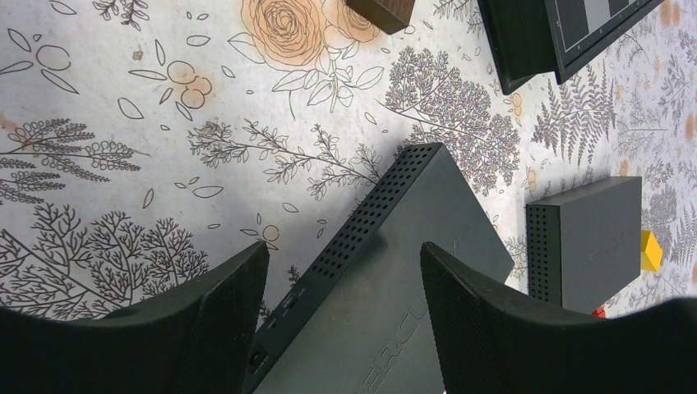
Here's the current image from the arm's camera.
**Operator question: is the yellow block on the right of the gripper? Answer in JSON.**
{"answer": true}

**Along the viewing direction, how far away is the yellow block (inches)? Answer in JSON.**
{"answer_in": 14.3}

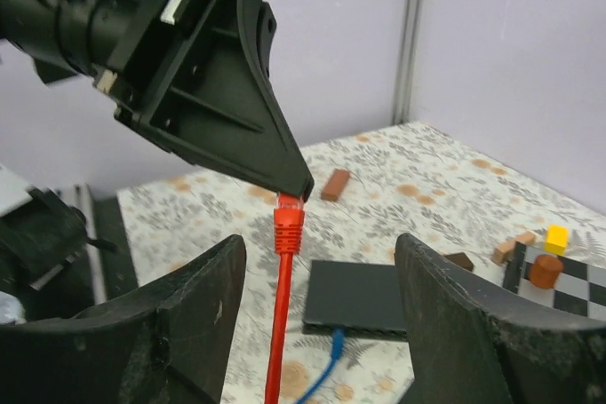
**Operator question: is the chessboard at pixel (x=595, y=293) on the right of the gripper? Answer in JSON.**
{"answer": true}

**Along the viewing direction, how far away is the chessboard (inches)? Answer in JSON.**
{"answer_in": 17.5}

